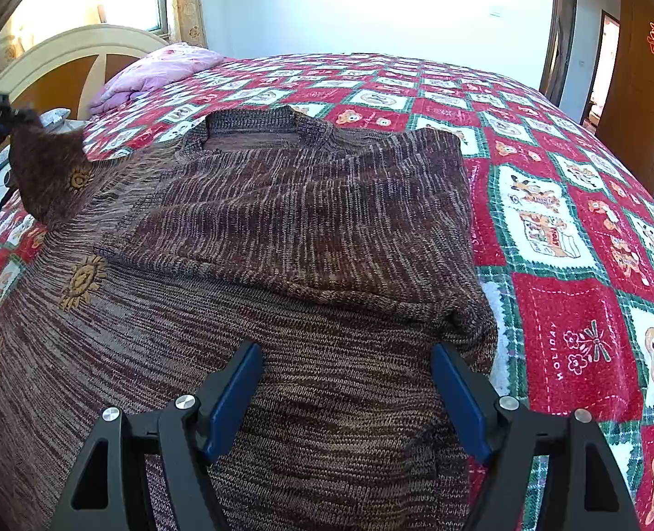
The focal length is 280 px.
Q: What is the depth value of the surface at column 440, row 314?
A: That's 0.112 m.
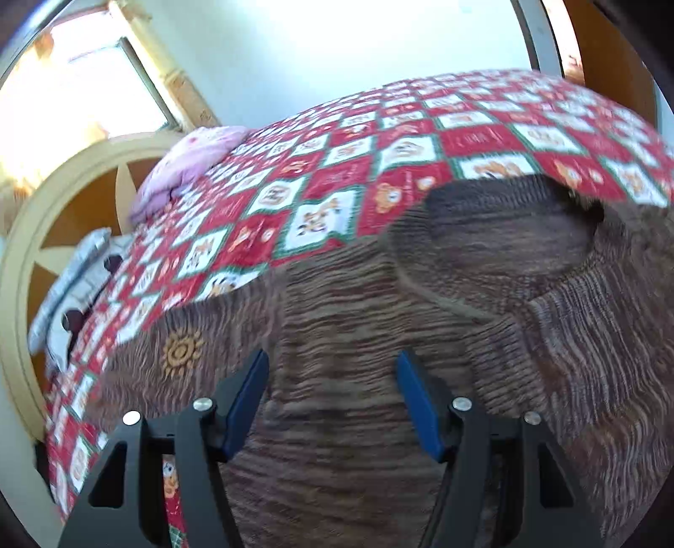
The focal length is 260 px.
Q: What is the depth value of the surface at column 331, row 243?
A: That's 0.223 m.
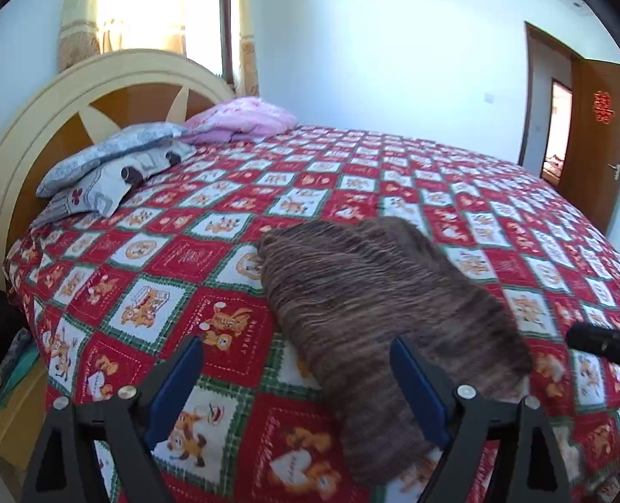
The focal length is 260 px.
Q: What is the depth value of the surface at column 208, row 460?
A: That's 0.130 m.
